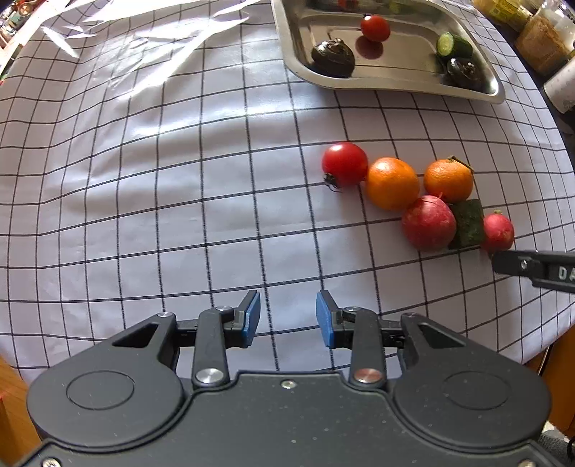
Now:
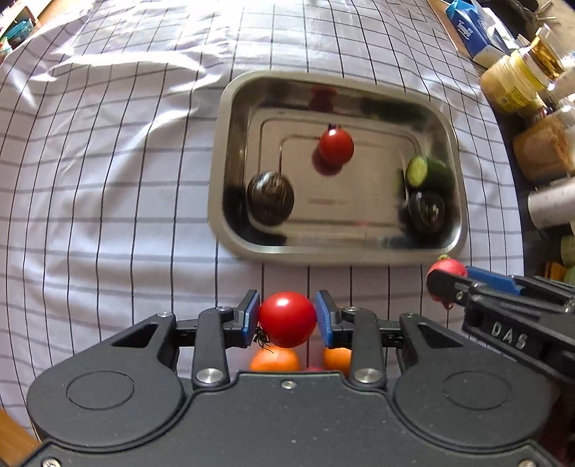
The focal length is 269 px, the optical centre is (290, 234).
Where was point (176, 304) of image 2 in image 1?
[255, 156]
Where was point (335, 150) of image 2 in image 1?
[375, 30]
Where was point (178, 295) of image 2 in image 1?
[256, 148]
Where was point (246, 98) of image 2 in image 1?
[290, 2]
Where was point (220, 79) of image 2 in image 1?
out of view
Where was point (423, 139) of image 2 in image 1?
[441, 31]
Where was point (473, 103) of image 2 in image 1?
[471, 15]
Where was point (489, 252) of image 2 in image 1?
[528, 119]
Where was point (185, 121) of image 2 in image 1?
[239, 27]
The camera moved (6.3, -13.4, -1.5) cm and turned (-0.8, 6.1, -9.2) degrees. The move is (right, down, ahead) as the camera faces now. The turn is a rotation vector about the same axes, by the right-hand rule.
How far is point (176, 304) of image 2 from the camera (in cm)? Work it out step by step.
Same point in image 1: (255, 156)
Lens distortion: too large to triangulate
Depth ≈ 22.0 cm
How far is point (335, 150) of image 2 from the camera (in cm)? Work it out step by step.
Same point in image 1: (375, 30)
Lens distortion: too large to triangulate
Depth ≈ 23.8 cm
